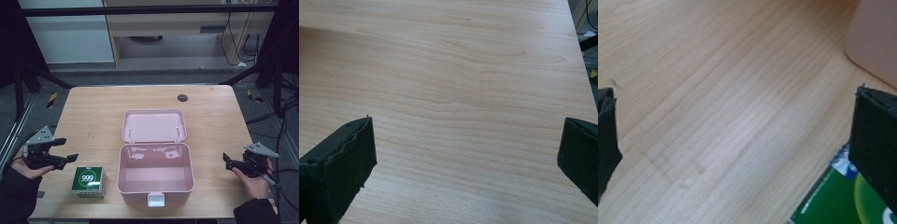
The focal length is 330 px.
In terms of distance to the camera, which is greater: the point at <646, 43> or the point at <709, 183>?
A. the point at <709, 183> B. the point at <646, 43>
B.
In terms of distance to the camera, which is greater: the point at <671, 12> or the point at <733, 125>?
A. the point at <671, 12> B. the point at <733, 125>
A.
what's the real distance the point at <853, 56> to the point at <807, 118>
A. 2 centimeters B. 7 centimeters C. 3 centimeters D. 1 centimeter
B.
From the point at <709, 183>, how far is the point at <733, 125>?
A. 3 centimeters B. 5 centimeters C. 8 centimeters
B.
Tell me the distance from the viewpoint to the point at <632, 43>.
A. 27 centimeters B. 39 centimeters
A.
Find the real distance, not the image one, between the point at <646, 43> and the point at <671, 12>.
A. 4 centimeters B. 6 centimeters C. 8 centimeters
A.
Estimate how far from the lens the point at <807, 118> is.
A. 12 centimeters B. 5 centimeters C. 26 centimeters
C.
How far off is the point at <853, 56> from whoever took this picture?
A. 47 centimeters B. 28 centimeters C. 16 centimeters D. 80 centimeters
B.
